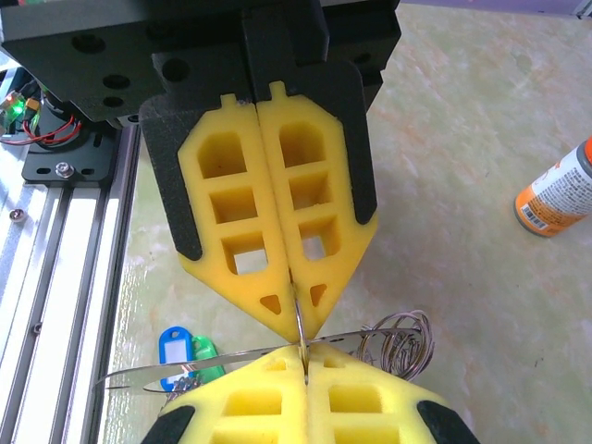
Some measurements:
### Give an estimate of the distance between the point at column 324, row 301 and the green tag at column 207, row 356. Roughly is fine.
~20 centimetres

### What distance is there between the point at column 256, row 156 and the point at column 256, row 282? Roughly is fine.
~3 centimetres

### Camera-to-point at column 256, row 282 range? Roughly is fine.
~9 centimetres

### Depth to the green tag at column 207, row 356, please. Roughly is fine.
~26 centimetres

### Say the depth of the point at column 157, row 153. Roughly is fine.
~8 centimetres

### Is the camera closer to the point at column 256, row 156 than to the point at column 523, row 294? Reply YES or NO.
YES

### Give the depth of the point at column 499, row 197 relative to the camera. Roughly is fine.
~37 centimetres

